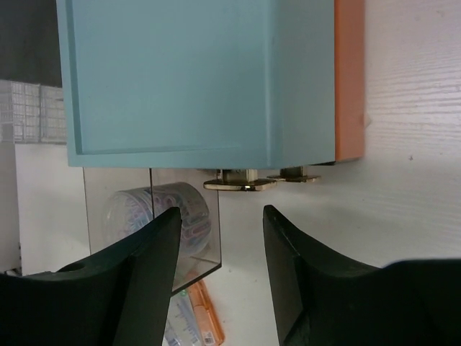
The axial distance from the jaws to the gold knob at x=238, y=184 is 0.9cm.
